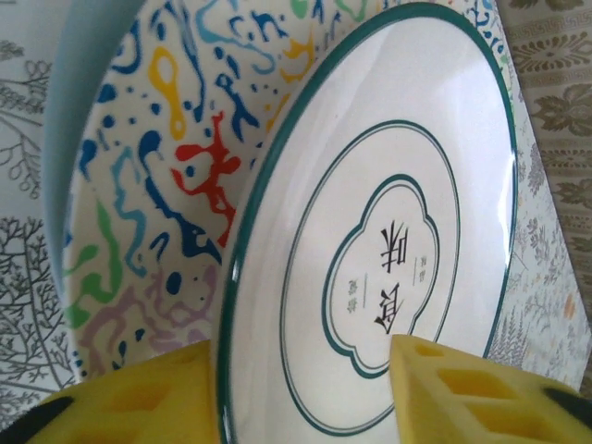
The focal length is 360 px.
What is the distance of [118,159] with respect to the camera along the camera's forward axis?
0.08 meters

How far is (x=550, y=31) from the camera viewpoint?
0.898 feet

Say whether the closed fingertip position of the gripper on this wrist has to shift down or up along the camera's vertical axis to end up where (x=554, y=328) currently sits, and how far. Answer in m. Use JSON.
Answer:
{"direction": "down", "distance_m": 0.114}

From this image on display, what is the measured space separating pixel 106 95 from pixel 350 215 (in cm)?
8.6

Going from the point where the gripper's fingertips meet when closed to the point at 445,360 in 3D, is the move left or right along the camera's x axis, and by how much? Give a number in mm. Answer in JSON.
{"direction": "right", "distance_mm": 29}

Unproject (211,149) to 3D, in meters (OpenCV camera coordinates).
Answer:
(-0.024, -0.020, 0.100)

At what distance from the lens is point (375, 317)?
0.16 metres

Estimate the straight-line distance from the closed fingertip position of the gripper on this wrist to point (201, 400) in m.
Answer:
0.03

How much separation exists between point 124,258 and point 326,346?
0.08 meters

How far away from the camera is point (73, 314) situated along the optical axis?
3.16 inches

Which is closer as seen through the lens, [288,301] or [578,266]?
[288,301]

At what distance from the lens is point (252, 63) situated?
10.4 centimetres

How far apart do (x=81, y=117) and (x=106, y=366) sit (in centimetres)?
5.9

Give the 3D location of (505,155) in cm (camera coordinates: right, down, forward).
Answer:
(11.8, -3.8, 20.4)

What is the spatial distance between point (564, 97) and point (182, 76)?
0.36 meters

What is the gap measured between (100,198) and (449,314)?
7.49 inches

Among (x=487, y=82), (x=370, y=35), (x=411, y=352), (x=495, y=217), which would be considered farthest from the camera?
(x=495, y=217)

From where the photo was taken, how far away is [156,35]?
8.4cm

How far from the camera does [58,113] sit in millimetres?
82

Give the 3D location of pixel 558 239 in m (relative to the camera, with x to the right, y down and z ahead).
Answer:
(0.313, 0.020, 0.430)

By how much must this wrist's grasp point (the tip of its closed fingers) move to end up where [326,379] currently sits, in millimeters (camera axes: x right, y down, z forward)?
(9, 26, 45)

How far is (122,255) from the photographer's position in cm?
8.6

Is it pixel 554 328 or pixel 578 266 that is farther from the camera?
pixel 578 266

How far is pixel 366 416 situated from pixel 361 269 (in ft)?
0.23

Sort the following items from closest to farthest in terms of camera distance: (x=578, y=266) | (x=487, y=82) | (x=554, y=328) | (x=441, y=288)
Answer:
(x=487, y=82)
(x=441, y=288)
(x=554, y=328)
(x=578, y=266)

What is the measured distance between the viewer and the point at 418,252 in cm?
17.3
